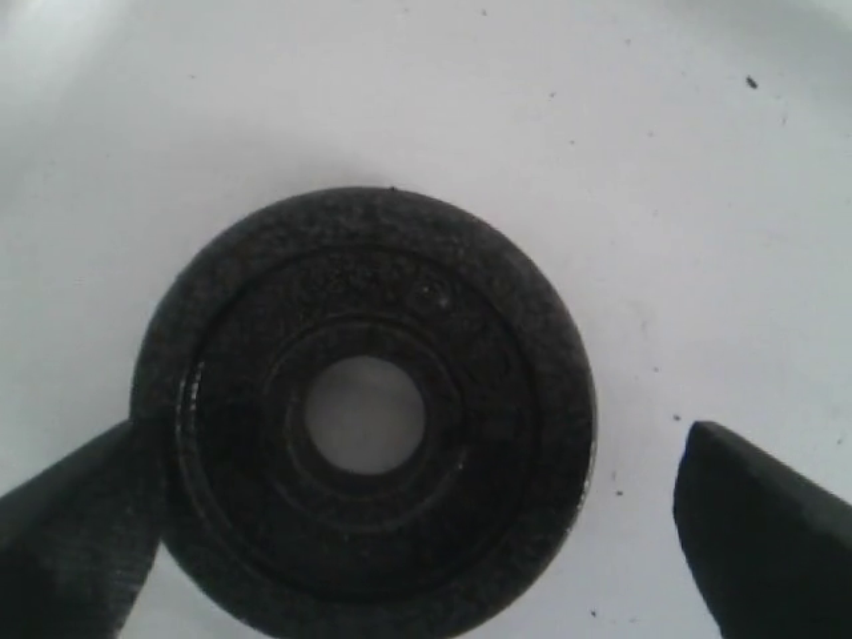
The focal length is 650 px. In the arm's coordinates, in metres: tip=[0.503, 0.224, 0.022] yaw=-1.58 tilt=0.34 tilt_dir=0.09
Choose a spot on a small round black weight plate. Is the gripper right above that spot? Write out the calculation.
Small round black weight plate: pixel (453, 334)
Spot straight below the gripper: (422, 447)
Offset right in the picture: about 0.006 m
Offset up in the picture: about 0.023 m
Picture right, in the arm's axes = (cos(yaw), sin(yaw)) = (cos(-1.58), sin(-1.58)) = (-0.009, -1.000)
Picture up, in the arm's axes = (-sin(yaw), cos(yaw)) = (1.000, -0.009)
Move = offset right * picture right + offset up * picture up = 0.006 * (-0.009, -1.000) + 0.023 * (1.000, -0.009) = (0.023, -0.006) m
Target = tip + move = (0.503, 0.224) + (0.023, -0.006) = (0.526, 0.218) m
Distance to move = sqrt(0.023^2 + (-0.006)^2) = 0.024 m
Lined up (within 0.02 m)? 0.024 >= 0.02, so no
